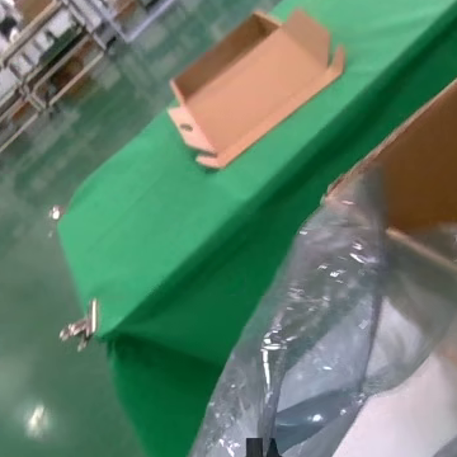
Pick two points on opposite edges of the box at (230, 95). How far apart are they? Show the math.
Actual size ≈ 29.5 cm
Opposite edges: (181, 135), (320, 25)
Size in the image = √((320 - 181)² + (135 - 25)²) = 177 px
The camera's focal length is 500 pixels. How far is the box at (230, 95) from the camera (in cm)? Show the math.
Depth = focal length · actual size / size in the image = 500 · 29.5 / 177 = 83.3 cm
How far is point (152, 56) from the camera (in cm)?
554.3
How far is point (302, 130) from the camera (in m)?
0.729
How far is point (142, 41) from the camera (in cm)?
619.3
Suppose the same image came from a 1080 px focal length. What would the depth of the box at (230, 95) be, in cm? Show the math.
Depth = focal length · actual size / size in the image = 1080 · 29.5 / 177 = 180.0 cm
